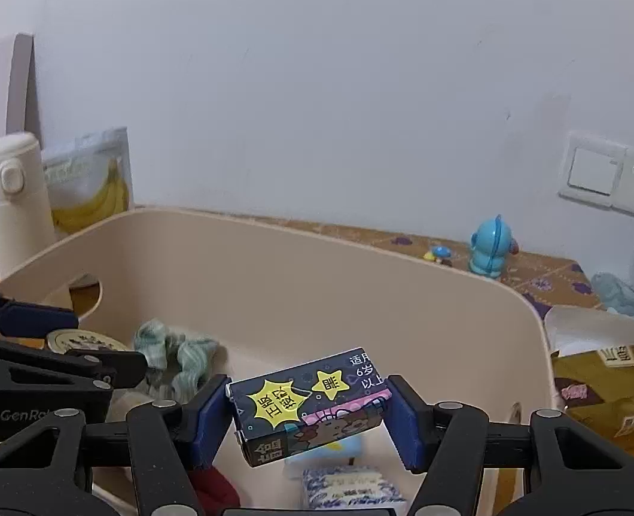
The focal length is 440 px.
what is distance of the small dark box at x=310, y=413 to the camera 120 mm
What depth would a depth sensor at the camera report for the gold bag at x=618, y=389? 237 mm
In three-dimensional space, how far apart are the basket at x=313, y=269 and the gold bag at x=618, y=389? 223 mm
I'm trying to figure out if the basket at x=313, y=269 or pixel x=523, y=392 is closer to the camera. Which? pixel x=523, y=392
